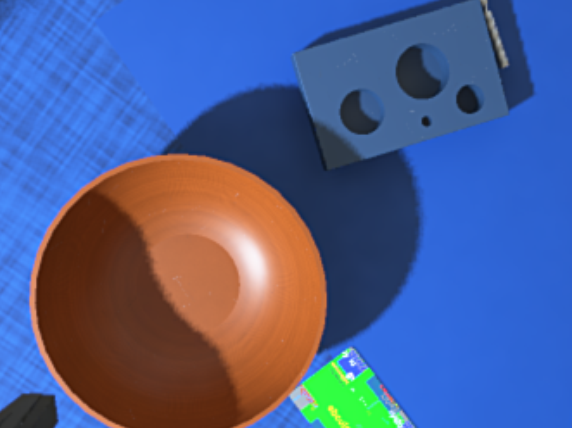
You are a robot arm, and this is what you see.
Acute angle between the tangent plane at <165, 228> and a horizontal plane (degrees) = 12
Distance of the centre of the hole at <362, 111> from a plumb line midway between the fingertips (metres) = 0.10
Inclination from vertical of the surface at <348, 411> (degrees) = 90
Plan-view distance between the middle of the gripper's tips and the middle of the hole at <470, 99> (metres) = 0.15
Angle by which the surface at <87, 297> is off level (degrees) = 47
